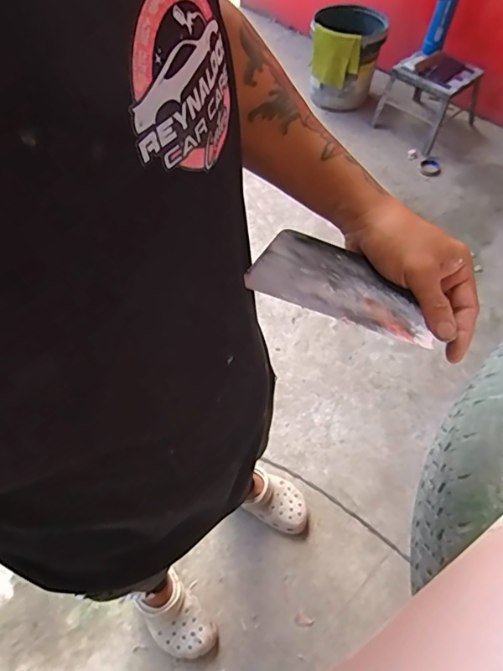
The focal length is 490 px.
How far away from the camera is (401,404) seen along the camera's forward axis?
1.36m

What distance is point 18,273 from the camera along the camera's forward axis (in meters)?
0.32

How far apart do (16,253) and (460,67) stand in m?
1.97

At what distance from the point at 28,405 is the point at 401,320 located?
0.26 metres

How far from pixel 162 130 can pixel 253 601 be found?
3.700 feet

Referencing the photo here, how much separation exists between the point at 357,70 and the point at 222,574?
1.79 metres

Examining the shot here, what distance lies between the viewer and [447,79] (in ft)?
5.95

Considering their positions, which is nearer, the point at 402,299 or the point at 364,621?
the point at 402,299

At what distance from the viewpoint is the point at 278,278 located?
1.171ft

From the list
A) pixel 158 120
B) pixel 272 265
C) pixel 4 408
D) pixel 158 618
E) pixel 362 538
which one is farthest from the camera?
pixel 362 538

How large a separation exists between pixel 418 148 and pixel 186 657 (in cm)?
182.4

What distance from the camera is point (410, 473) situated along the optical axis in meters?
1.27

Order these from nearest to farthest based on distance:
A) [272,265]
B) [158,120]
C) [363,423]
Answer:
[158,120] < [272,265] < [363,423]

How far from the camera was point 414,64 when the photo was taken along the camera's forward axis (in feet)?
5.90

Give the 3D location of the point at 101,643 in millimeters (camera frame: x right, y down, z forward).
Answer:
(-322, 660, 1048)

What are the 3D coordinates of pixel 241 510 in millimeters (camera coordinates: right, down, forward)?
(-26, 434, 1213)

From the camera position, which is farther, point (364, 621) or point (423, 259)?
point (364, 621)

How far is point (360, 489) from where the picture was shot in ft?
4.03

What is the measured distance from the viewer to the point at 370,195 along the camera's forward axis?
385mm

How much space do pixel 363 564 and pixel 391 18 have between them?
201.1cm

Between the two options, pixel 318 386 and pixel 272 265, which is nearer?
pixel 272 265

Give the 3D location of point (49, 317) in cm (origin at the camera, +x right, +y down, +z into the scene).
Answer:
(-13.4, -1.2, 32.3)

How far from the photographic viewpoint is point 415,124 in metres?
1.94
